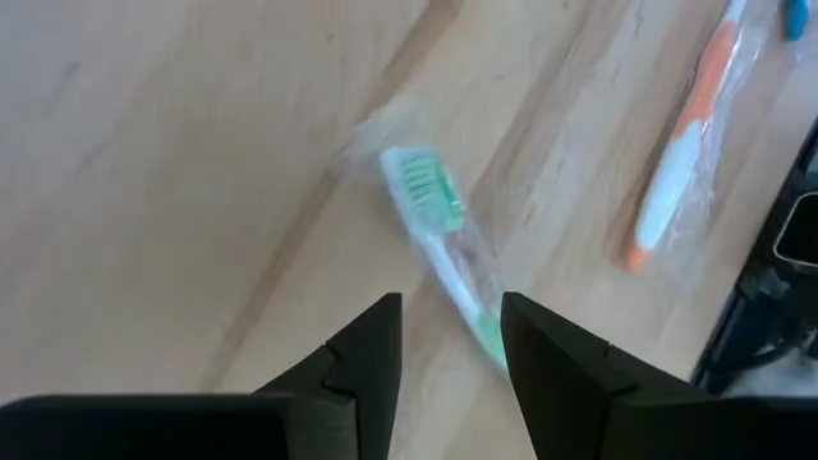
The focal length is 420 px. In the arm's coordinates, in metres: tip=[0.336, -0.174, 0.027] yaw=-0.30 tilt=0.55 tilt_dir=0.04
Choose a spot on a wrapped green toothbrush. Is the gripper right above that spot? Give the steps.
Wrapped green toothbrush: pixel (435, 230)
Spot straight below the gripper: (393, 277)
Error right in the image ≈ 0.015 m
Error up in the image ≈ 0.015 m
Image right, in the arm's axes = (cos(yaw), sin(yaw)) = (cos(-0.30), sin(-0.30)) = (0.955, -0.296)
Image up, in the arm's axes = (-sin(yaw), cos(yaw)) = (0.296, 0.955)
Move = error right × image right + error up × image up = 0.015 × (0.955, -0.296) + 0.015 × (0.296, 0.955) = (0.019, 0.010) m
New position = tip + move = (0.336, -0.174) + (0.019, 0.010) = (0.355, -0.164) m
Length of the move = √(0.019² + 0.010²) = 0.021 m
Lined up (within 0.02 m)? 0.021 ≥ 0.02, so no
